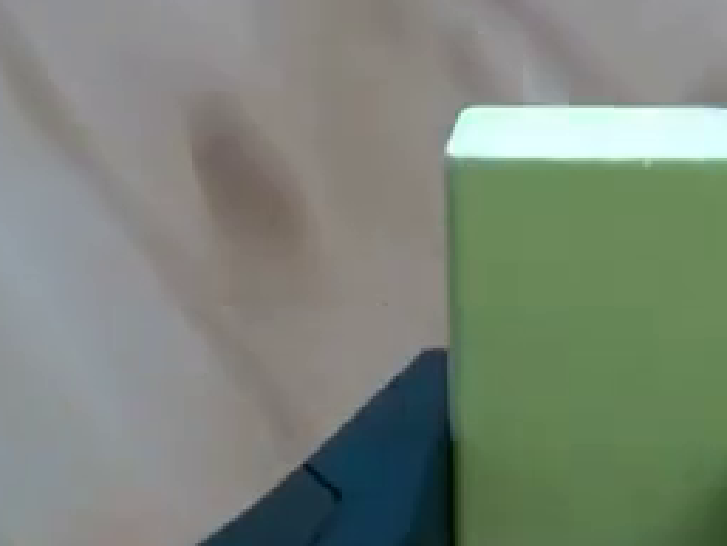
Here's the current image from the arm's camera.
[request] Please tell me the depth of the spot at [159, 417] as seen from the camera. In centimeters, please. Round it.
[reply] around 22 centimeters
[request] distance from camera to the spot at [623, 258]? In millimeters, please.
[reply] around 73 millimeters
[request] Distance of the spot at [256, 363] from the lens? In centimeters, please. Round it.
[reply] around 21 centimeters
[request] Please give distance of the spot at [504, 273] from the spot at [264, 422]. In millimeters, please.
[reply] around 142 millimeters
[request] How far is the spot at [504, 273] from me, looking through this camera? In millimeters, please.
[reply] around 75 millimeters
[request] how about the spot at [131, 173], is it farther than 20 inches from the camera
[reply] no
